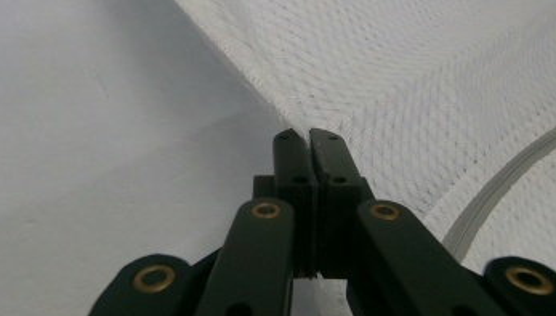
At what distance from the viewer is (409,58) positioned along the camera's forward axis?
0.617ft

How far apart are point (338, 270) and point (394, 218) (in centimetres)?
2.1

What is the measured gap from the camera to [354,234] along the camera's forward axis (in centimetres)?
7.8

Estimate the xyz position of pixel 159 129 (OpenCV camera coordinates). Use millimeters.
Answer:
(-43, -10, 126)

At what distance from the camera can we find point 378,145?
15.4 cm

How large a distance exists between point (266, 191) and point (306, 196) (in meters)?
0.011

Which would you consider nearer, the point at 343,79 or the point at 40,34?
the point at 40,34

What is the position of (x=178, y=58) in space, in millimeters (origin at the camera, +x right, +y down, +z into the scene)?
(-40, -40, 140)

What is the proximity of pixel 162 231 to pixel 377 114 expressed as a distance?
10.6cm

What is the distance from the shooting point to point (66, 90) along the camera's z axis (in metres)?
0.119

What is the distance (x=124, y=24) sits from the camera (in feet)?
0.448

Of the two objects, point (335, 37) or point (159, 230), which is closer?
point (159, 230)

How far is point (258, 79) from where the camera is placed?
0.128m

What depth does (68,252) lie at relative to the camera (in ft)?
0.333

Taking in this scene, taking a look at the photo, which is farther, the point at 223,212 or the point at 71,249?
the point at 223,212

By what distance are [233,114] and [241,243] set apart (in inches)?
3.07

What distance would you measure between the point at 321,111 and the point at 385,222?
0.081m

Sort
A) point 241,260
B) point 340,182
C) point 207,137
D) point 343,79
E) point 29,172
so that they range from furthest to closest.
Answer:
point 343,79
point 207,137
point 29,172
point 340,182
point 241,260

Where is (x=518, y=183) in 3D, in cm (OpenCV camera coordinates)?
(13.0, 1.4, 18.4)

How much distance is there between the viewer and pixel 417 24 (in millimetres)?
206

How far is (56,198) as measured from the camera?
0.106 metres

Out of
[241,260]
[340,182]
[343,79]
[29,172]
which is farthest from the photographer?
[343,79]
